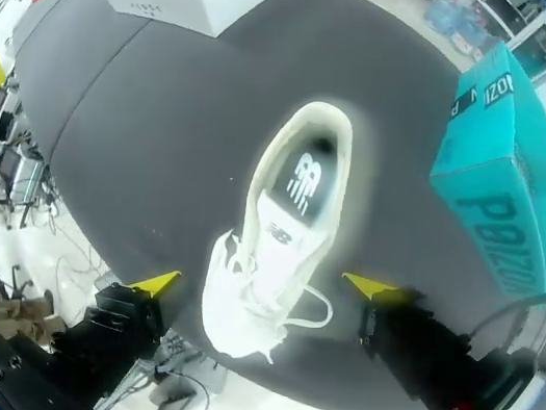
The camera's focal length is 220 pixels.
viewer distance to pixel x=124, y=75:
0.271 m
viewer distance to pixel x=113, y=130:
0.268 m
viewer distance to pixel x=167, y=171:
0.266 m
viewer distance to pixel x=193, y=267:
0.262 m
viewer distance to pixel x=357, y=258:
0.261 m
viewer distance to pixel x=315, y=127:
0.173 m
